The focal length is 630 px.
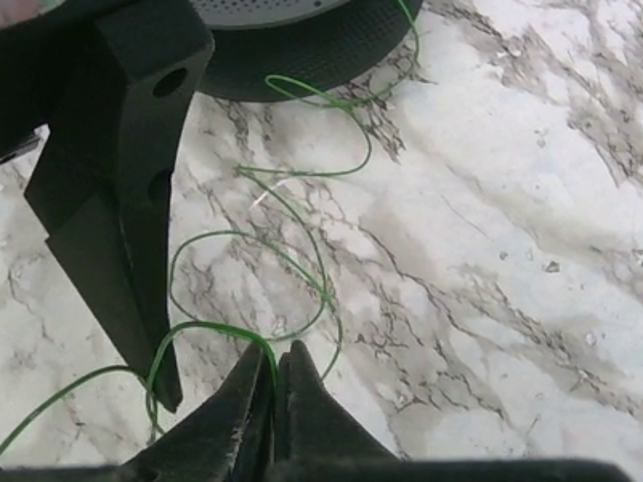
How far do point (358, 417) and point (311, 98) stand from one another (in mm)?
192

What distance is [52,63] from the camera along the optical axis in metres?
0.12

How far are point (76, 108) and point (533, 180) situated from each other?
0.28 m

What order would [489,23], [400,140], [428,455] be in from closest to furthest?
1. [428,455]
2. [400,140]
3. [489,23]

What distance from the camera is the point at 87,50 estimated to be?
11.4cm

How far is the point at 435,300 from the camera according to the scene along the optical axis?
1.076 ft

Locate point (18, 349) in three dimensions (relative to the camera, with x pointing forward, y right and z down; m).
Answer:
(0.338, -0.167, 0.060)

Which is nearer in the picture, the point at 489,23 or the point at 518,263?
the point at 518,263

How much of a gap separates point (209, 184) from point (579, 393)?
0.23 meters

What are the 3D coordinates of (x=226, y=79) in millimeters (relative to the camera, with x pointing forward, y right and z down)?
(394, -59, -100)

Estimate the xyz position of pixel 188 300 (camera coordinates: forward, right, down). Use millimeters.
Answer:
(341, -73, 32)

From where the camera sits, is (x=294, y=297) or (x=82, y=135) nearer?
(x=82, y=135)

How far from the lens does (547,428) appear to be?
0.30m

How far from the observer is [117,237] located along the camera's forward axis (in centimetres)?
14.4

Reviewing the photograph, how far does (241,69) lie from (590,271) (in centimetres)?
23.5

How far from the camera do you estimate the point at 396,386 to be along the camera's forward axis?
1.022 ft

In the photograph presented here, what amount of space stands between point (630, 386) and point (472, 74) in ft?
0.65

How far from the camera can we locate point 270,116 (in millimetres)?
385

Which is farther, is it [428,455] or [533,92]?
[533,92]

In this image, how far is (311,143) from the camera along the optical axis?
37.4 centimetres

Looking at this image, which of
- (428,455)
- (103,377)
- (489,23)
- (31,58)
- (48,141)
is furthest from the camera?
(489,23)

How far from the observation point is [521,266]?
0.33 meters

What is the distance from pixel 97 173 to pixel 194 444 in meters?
0.07
